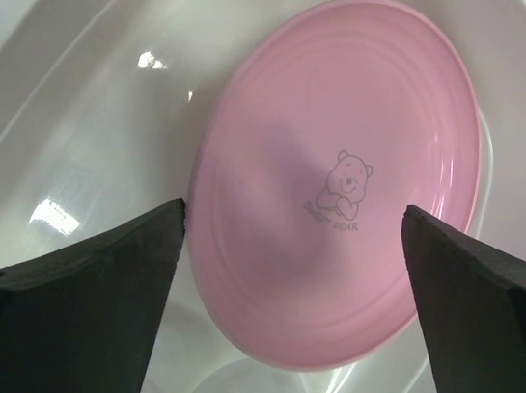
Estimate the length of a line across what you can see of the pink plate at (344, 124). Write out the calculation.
Actual size ≈ 19.0 cm
Edge pixels: (237, 345), (427, 19)
Size in pixels = √((427 - 237)² + (345 - 19)²) = 377 px
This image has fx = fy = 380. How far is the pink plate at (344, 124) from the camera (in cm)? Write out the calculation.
Depth = focal length × actual size / size in pixels = 380 × 19.0 / 377 = 19.2 cm
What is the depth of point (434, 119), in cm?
22.4
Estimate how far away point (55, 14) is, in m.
0.126
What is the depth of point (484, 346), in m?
0.079
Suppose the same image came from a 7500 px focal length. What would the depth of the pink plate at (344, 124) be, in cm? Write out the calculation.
Depth = focal length × actual size / size in pixels = 7500 × 19.0 / 377 = 378.0 cm
